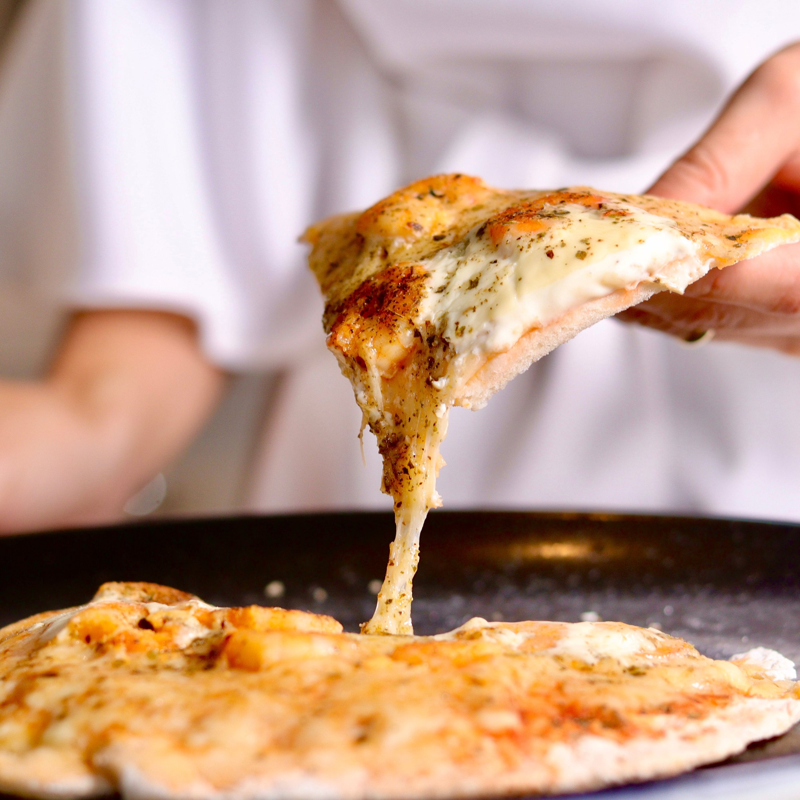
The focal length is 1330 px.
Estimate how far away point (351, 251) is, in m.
0.419
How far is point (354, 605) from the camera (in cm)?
47.1
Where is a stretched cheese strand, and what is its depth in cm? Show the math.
Location: (409, 513)
Endpoints: (388, 633), (431, 398)
Apparent size = sqrt((431 - 388)^2 + (633 - 398)^2) = 239 px
Physical size ≈ 6.8 cm
Distance = focal length * physical size / apparent size = 1330 * 6.8 / 239 = 37.8 cm
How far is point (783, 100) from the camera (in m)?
0.467
